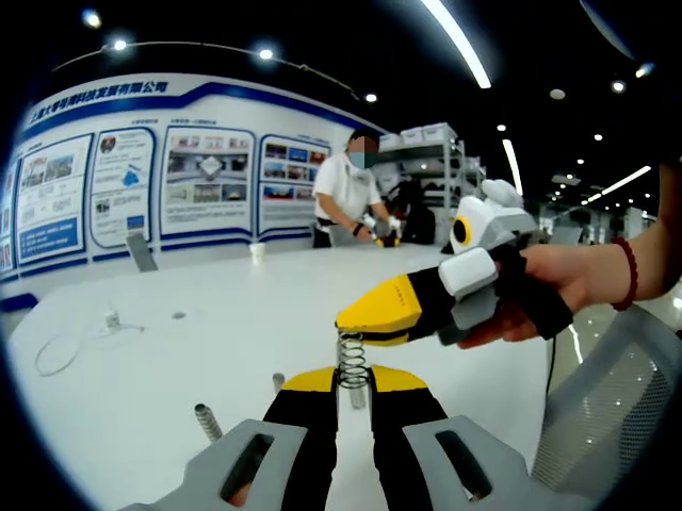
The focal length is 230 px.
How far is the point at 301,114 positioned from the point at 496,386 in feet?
9.602

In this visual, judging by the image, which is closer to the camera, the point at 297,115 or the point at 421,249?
the point at 421,249

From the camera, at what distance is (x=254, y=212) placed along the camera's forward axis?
2159mm

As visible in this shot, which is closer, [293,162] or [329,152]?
[293,162]

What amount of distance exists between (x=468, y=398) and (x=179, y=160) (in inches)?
92.84

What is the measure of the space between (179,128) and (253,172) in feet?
3.110

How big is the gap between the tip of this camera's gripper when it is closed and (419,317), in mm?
45

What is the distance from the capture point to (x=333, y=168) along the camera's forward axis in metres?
1.441

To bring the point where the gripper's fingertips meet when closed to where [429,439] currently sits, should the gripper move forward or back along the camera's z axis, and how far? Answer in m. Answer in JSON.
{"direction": "back", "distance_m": 0.066}

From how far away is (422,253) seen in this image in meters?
1.300

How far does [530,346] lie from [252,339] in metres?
0.494

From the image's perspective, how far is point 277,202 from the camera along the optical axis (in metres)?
2.330

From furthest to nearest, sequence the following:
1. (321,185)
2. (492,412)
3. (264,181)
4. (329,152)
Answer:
(329,152) → (264,181) → (321,185) → (492,412)

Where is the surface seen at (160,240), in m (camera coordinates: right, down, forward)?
(-1.672, -0.189, 1.509)

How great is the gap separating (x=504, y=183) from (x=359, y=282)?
56.6 cm

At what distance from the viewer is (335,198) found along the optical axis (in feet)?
4.943

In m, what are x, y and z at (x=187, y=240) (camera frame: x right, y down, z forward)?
(-1.480, -0.195, 1.706)

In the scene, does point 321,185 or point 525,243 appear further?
point 321,185

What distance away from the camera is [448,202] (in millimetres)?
2008

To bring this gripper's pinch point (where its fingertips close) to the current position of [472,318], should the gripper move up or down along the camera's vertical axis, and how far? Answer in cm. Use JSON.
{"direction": "up", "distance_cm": 2.5}

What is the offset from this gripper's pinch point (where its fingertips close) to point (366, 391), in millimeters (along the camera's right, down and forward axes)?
(19, 97, 123)

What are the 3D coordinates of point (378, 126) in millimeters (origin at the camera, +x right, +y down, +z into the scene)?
(520, -2213, 3209)

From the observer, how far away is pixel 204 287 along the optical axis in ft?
1.914

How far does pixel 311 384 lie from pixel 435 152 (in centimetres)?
272.8

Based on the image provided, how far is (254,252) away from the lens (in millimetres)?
926

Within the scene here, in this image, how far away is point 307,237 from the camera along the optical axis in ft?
8.892

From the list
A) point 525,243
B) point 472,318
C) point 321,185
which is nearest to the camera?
point 472,318
